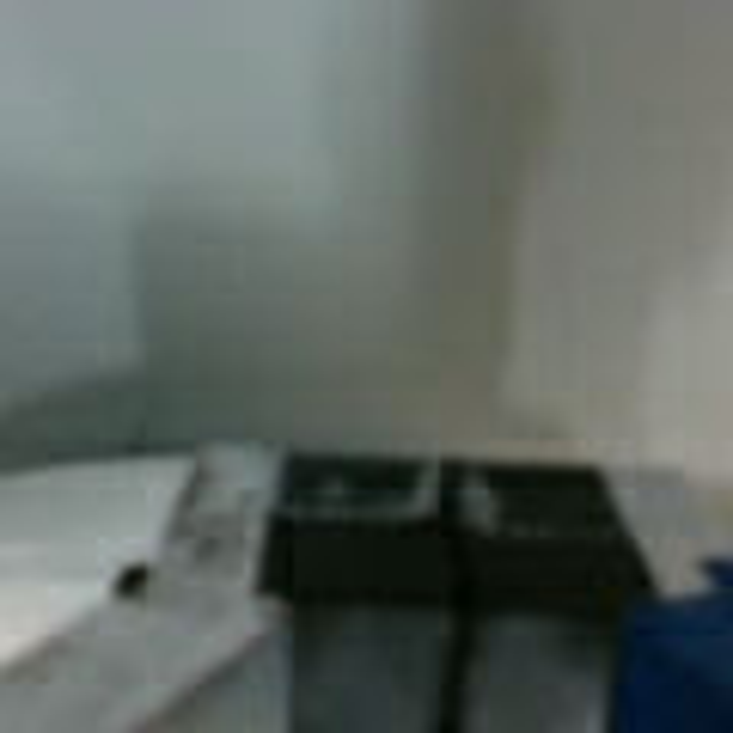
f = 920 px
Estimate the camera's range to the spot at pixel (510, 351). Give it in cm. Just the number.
8.2
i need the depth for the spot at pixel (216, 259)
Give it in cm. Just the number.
7.9
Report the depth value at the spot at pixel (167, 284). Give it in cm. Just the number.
8.0
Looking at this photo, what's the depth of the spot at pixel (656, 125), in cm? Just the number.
7.3
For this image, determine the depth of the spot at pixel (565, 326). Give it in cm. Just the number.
8.1
